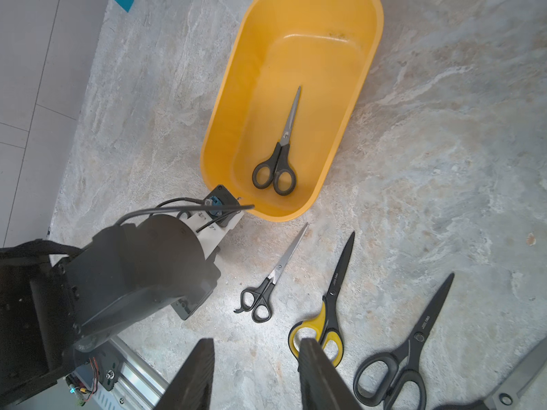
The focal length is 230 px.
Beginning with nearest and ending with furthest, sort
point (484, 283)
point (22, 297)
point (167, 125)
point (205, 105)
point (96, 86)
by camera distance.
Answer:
1. point (22, 297)
2. point (484, 283)
3. point (205, 105)
4. point (167, 125)
5. point (96, 86)

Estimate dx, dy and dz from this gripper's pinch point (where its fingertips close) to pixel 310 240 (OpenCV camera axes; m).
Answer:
(0.057, -0.009, 0.231)

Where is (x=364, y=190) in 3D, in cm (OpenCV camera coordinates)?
(11.5, -1.7, 30.6)

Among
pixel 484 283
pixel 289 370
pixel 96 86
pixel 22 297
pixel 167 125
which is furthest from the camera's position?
pixel 96 86

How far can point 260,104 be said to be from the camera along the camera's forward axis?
0.362 meters

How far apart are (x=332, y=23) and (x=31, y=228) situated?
31.33 inches

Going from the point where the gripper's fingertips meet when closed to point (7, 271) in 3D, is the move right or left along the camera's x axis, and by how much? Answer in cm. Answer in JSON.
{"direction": "left", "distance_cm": 16.6}

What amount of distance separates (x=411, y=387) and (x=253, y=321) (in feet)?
0.678

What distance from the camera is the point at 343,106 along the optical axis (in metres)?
0.321

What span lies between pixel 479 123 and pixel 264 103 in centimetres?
26.2

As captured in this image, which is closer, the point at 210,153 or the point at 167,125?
the point at 210,153

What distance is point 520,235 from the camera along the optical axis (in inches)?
10.04

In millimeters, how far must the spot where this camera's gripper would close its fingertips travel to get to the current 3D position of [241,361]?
304

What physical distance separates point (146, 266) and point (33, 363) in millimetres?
82

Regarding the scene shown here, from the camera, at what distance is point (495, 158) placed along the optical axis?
0.876 ft

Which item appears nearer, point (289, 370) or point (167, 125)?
point (289, 370)

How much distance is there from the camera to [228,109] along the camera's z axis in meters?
0.330

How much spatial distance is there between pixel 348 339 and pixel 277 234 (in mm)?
157

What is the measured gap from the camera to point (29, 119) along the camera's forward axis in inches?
19.71

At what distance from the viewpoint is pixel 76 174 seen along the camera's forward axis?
51.1 centimetres

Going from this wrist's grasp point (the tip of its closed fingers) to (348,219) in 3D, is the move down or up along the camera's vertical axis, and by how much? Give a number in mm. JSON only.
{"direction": "up", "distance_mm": 36}

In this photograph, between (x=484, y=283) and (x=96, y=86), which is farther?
(x=96, y=86)

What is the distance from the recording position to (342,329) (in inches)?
11.81

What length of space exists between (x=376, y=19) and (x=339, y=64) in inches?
2.82

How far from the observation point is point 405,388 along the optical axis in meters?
0.272

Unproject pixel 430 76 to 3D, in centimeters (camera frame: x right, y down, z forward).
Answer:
(18.2, -14.0, 29.4)

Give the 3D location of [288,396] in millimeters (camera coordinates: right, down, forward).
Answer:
(20, 251, 314)
